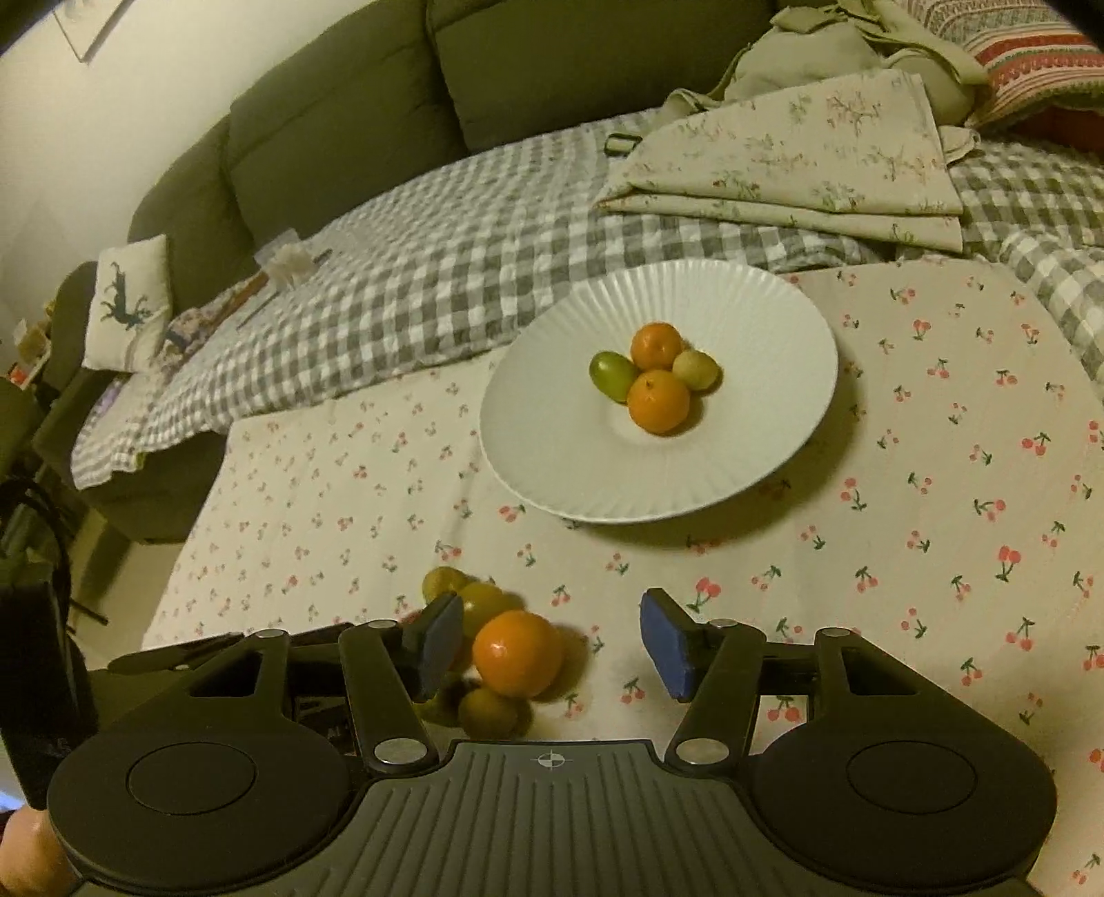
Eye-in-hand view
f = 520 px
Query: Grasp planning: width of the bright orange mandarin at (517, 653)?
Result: The estimated width of the bright orange mandarin at (517, 653) is 40mm.
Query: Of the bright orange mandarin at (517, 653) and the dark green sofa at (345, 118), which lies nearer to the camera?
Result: Between the bright orange mandarin at (517, 653) and the dark green sofa at (345, 118), the one closer to the camera is the bright orange mandarin.
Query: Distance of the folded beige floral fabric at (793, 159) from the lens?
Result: The camera sees the folded beige floral fabric at (793, 159) at a depth of 352mm.
